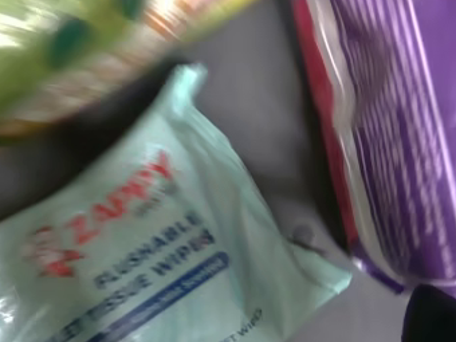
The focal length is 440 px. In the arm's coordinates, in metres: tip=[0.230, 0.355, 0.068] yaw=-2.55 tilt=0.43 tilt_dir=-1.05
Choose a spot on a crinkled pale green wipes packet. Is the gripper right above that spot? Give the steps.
Crinkled pale green wipes packet: pixel (133, 289)
Going straight down, the gripper lands at: (161, 279)
Error right in the picture ≈ -0.007 m
Error up in the picture ≈ -0.002 m
Picture right, in the arm's axes = (cos(yaw), sin(yaw)) = (cos(-2.55), sin(-2.55)) = (-0.830, -0.558)
Picture up, in the arm's axes = (-sin(yaw), cos(yaw)) = (0.558, -0.830)
Move = error right * picture right + error up * picture up = -0.007 * (-0.830, -0.558) + (-0.002) * (0.558, -0.830) = (0.005, 0.006) m
New position = tip + move = (0.230, 0.355) + (0.005, 0.006) = (0.235, 0.361) m
Length of the move = sqrt(0.005^2 + 0.006^2) = 0.008 m
Lined up (within 0.02 m)? 0.008 < 0.02, so yes
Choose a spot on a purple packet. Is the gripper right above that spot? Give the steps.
Purple packet: pixel (443, 4)
Going straight down, the gripper lands at: (161, 279)
Error right in the picture ≈ 0.058 m
Error up in the picture ≈ 0.066 m
Picture right, in the arm's axes = (cos(yaw), sin(yaw)) = (cos(-2.55), sin(-2.55)) = (-0.830, -0.558)
Picture up, in the arm's axes = (-sin(yaw), cos(yaw)) = (0.558, -0.830)
Move = error right * picture right + error up * picture up = 0.058 * (-0.830, -0.558) + 0.066 * (0.558, -0.830) = (-0.011, -0.087) m
New position = tip + move = (0.230, 0.355) + (-0.011, -0.087) = (0.219, 0.268) m
Length of the move = sqrt((-0.011)^2 + (-0.087)^2) = 0.088 m
Lined up (within 0.02 m)? 0.088 >= 0.02, so no
